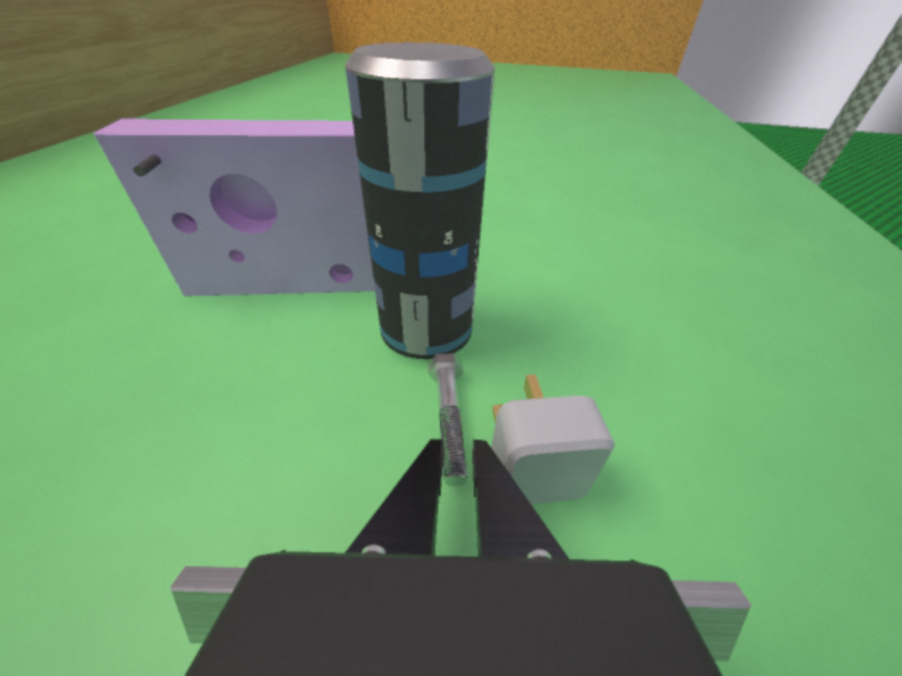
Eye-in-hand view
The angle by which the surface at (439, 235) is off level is 90 degrees.
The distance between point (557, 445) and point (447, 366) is 7.7 centimetres.
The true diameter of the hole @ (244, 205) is 3.4 centimetres.
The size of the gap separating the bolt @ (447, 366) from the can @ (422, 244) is 0.6 centimetres.
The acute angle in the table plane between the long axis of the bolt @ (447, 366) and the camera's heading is 6 degrees.
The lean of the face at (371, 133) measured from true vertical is 0 degrees.
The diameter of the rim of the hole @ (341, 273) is 1.5 centimetres.
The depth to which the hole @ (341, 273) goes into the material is 1.0 centimetres.
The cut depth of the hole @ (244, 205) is 1.6 centimetres.
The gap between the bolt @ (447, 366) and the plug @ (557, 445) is 1.0 centimetres.
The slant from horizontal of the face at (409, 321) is 90 degrees.
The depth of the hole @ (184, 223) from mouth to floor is 1.3 centimetres.
